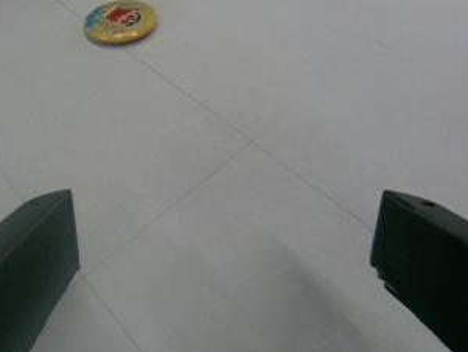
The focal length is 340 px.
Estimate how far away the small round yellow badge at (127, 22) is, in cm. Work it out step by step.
Physical span ≈ 4.2 cm
Edges: (86, 22), (156, 22)
Span in pixels = 156 − 86 = 70 px
Distance = focal length × physical span / span in pixels = 340 × 4.2 / 70 = 20.4 cm
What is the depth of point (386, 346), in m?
0.110
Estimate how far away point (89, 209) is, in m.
0.139
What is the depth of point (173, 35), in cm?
20.1
